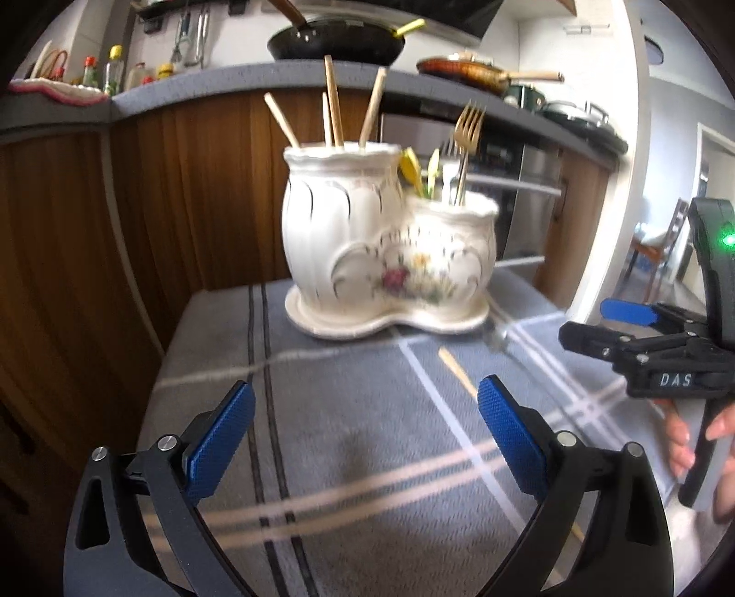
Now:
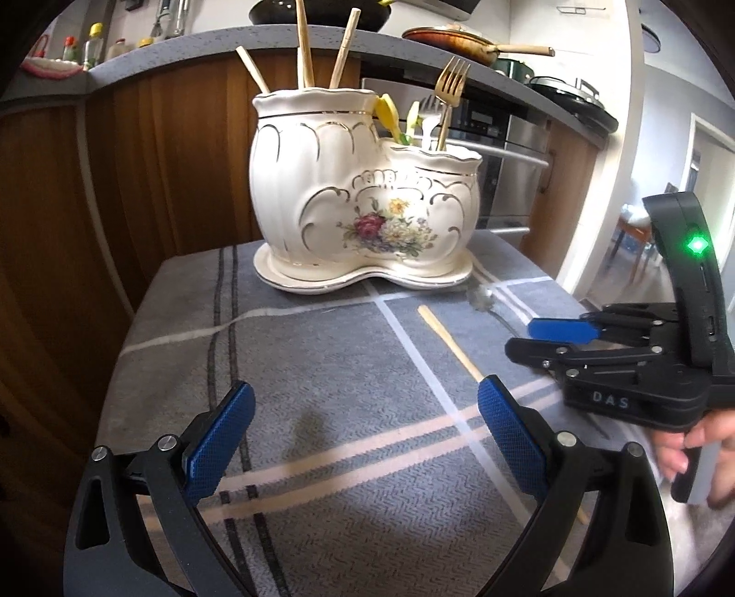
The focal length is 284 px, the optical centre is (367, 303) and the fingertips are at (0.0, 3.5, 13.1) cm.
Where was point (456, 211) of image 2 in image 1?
[474, 264]
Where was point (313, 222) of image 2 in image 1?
[344, 276]
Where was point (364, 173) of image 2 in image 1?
[390, 230]
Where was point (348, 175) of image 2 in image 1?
[377, 233]
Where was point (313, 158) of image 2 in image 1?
[344, 217]
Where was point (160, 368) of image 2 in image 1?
[197, 404]
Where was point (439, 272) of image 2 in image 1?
[458, 317]
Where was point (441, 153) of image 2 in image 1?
[461, 210]
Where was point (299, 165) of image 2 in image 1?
[331, 223]
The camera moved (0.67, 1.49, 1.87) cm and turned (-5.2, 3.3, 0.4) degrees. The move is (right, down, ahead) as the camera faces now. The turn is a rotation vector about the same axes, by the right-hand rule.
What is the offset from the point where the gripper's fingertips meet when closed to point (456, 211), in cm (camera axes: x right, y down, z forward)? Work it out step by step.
Match in image 1: (474, 264)
Lens distortion: too large to triangulate
Estimated depth ≈ 17.7 cm
Right of the camera ≈ 5.9 cm
Down from the camera ≈ -6.2 cm
From the fingertips = (right, down, depth) − fingertips = (5.9, -6.2, 17.7) − (0.0, 3.5, 13.1) = (5.9, -9.7, 4.6) cm
Between the fingers? no
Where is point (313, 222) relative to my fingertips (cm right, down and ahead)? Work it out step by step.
Match in image 1: (344, 276)
Lens distortion: too large to triangulate
Estimated depth ≈ 16.7 cm
Right of the camera ≈ -3.3 cm
Down from the camera ≈ -5.0 cm
From the fingertips = (right, down, depth) − fingertips = (-3.3, -5.0, 16.7) − (0.0, 3.5, 13.1) = (-3.3, -8.5, 3.6) cm
Between the fingers? no
